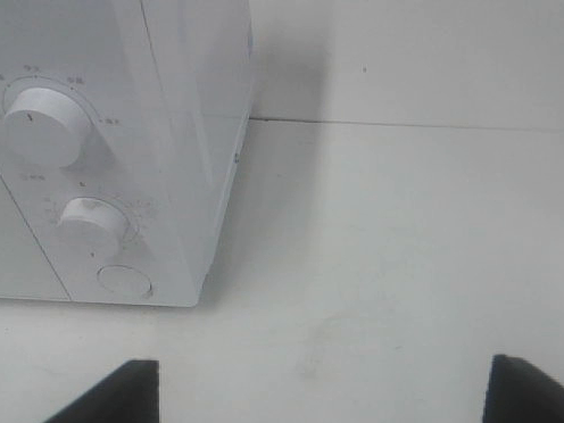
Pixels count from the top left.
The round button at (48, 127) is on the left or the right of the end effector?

left

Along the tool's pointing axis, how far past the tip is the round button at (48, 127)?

roughly 176 mm

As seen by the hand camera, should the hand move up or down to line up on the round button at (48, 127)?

up

